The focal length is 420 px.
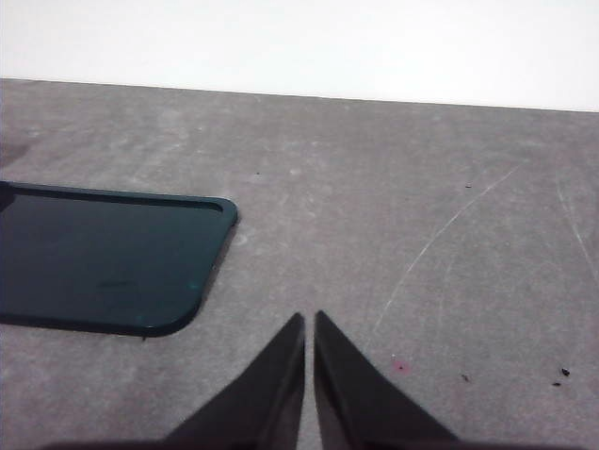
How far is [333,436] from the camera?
90 mm

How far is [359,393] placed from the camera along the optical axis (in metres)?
0.08

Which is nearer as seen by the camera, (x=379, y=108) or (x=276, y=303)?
(x=276, y=303)

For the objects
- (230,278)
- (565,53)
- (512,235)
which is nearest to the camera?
(230,278)

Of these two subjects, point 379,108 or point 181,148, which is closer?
point 181,148

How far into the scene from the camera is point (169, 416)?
0.737ft

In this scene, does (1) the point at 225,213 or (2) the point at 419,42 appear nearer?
(1) the point at 225,213

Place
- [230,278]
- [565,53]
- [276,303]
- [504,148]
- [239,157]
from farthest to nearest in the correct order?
1. [565,53]
2. [504,148]
3. [239,157]
4. [230,278]
5. [276,303]

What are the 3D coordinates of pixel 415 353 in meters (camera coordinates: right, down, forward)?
(0.072, 0.079, 0.261)

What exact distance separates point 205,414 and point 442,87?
682 mm

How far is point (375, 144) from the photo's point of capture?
539 millimetres

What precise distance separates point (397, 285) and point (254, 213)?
0.492ft

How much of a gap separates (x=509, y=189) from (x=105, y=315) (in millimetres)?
397

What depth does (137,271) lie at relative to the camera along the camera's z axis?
0.32 metres

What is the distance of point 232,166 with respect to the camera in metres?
0.48

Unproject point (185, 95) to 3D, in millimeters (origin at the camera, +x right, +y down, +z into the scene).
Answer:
(-183, -207, 684)

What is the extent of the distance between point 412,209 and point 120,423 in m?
0.30

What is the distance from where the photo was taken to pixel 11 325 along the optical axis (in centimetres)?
27.4

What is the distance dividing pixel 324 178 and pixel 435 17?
340 millimetres

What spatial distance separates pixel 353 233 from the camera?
0.37m

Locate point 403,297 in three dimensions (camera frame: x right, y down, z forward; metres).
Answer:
(0.075, 0.052, 0.304)

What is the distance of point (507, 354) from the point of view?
0.26 meters

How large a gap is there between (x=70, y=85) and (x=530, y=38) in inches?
28.46
